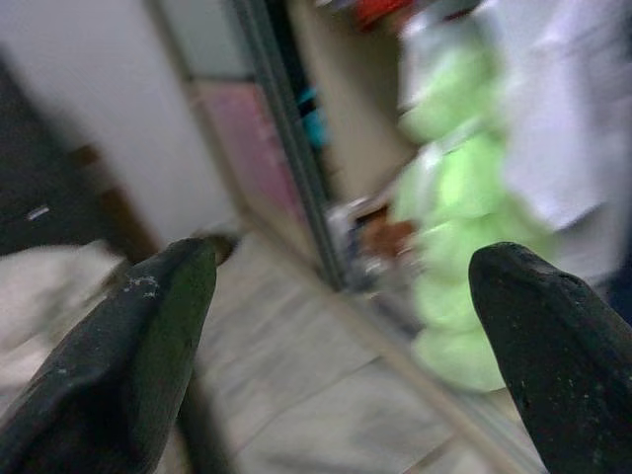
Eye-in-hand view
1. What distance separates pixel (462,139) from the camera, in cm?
Roughly 56.9 centimetres.
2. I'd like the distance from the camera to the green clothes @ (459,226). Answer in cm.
Roughly 55.9 centimetres from the viewpoint.
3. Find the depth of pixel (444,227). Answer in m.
It's roughly 0.572 metres from the lens.
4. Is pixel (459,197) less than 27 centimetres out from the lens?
no
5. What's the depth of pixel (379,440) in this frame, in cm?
It's roughly 87.7 centimetres from the lens.
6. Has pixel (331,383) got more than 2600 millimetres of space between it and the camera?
no
